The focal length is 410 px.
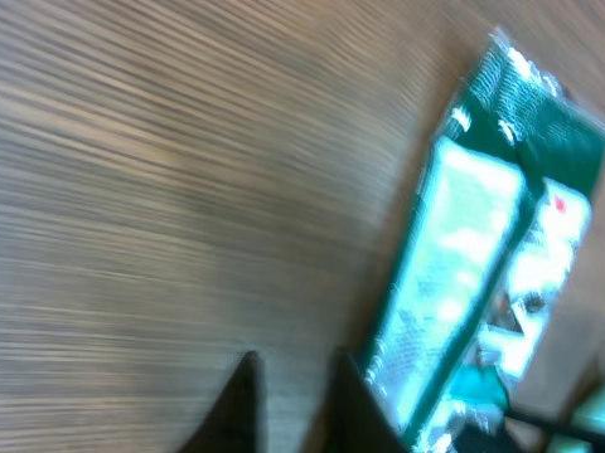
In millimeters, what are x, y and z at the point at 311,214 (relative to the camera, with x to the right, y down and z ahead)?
(4, -5, 164)

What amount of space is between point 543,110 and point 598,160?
6.4 cm

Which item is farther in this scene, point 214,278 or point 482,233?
point 482,233

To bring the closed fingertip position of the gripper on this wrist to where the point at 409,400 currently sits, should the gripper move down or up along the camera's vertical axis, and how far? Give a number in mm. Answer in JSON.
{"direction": "down", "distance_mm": 60}

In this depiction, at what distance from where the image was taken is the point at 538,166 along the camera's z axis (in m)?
0.209

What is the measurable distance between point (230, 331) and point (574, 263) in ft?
0.757

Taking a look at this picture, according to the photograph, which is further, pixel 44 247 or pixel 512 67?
pixel 512 67

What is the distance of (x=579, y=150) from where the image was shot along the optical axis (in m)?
0.220

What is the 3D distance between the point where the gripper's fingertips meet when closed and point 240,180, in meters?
0.074

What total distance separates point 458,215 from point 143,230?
0.139 metres

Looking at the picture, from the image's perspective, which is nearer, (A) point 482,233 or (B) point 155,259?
(B) point 155,259

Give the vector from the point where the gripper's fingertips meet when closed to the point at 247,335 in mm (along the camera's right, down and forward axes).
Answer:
(-21, 11, 73)

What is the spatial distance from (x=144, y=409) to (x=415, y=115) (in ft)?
0.529

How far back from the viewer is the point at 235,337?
6.53 inches

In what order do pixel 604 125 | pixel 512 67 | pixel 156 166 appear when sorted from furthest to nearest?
pixel 604 125
pixel 512 67
pixel 156 166

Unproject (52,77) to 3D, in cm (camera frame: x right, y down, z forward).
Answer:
(-6.9, -4.1, 11.2)

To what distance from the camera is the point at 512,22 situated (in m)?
0.180

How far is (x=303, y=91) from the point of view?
0.480 ft

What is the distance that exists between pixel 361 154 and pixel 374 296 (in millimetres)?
69

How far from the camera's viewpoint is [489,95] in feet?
0.591

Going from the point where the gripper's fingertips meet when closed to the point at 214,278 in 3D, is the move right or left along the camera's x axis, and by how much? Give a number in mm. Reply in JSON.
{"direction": "left", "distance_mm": 31}

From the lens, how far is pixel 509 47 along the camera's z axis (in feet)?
0.601

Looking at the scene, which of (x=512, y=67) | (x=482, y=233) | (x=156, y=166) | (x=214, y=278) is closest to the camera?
(x=156, y=166)

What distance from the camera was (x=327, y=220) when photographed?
6.62 inches

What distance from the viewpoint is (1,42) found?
105 millimetres

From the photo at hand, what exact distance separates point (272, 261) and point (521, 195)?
0.445 feet

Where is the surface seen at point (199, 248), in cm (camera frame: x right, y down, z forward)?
(-3.7, 0.8, 14.7)
